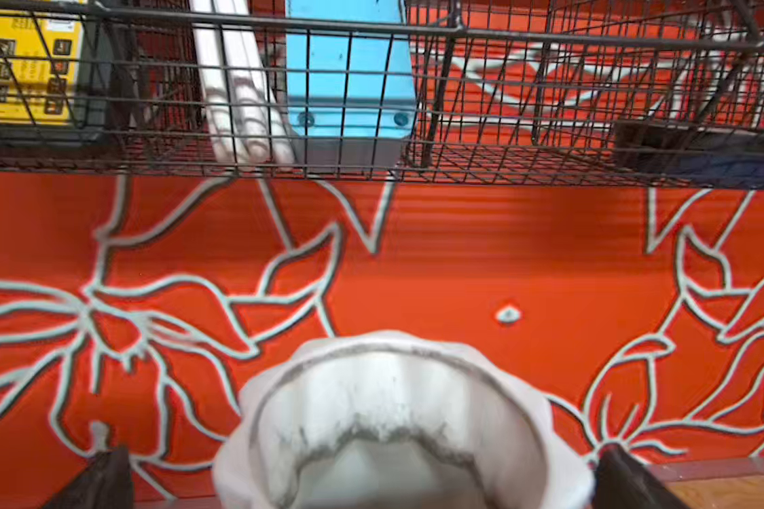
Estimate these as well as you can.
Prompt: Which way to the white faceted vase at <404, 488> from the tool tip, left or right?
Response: Right.

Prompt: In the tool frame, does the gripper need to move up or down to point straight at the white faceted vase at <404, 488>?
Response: Down.

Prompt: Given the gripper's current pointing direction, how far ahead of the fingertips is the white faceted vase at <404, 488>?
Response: 1.1cm.

